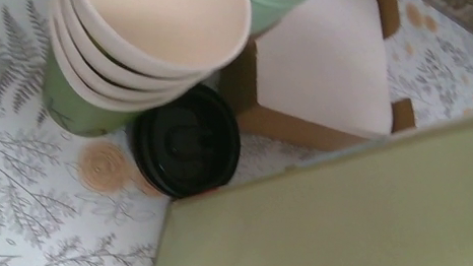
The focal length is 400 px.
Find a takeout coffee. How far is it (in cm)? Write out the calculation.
Position in the image: (186, 140)
Endpoints: (140, 171), (236, 121)
Size in pixels = sqrt((236 - 140)^2 + (171 - 121)^2) = 108 px
Actual size ≈ 9.0 cm
Depth = focal length * actual size / size in pixels = 400 * 9.0 / 108 = 33.3 cm
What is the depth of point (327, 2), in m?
0.417
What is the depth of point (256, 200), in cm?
22.4
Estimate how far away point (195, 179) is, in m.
0.319
